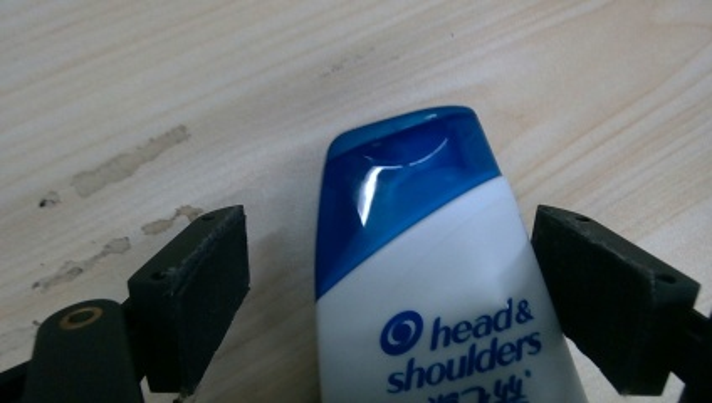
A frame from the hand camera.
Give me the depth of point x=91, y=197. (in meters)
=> 0.115
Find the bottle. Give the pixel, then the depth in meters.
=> x=427, y=284, 0.083 metres
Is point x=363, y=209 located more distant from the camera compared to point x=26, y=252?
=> No
